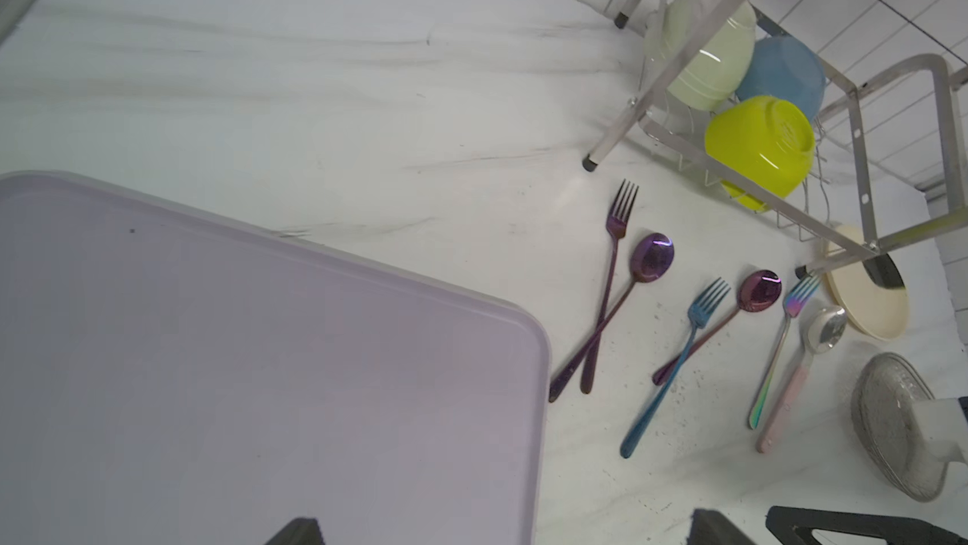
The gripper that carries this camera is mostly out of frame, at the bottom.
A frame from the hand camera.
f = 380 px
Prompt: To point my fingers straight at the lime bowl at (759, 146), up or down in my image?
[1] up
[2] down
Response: 1

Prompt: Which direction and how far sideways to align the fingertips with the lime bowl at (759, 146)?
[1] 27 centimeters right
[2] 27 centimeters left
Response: 1

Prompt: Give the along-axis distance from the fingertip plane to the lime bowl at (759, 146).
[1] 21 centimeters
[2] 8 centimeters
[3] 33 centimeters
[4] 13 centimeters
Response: 3

